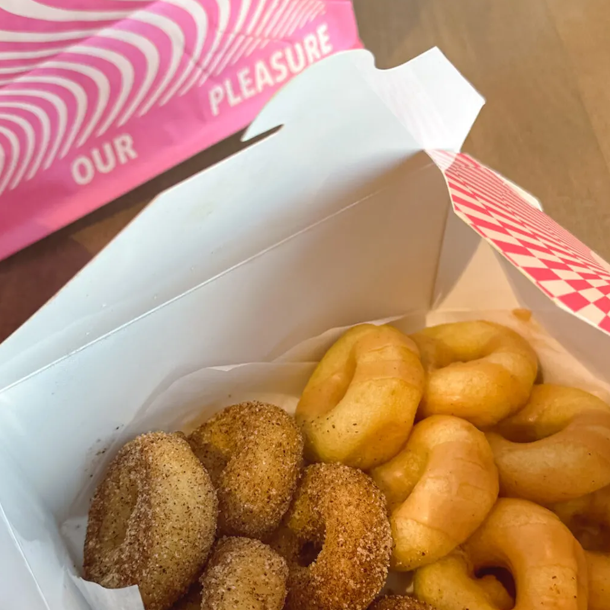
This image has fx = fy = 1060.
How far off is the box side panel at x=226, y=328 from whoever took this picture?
About 12.9 inches.
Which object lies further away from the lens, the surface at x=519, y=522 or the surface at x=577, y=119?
The surface at x=577, y=119 sits farther back.
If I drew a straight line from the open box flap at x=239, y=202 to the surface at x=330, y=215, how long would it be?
Around 1.5 inches.
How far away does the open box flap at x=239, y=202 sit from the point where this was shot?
Around 11.5 inches.
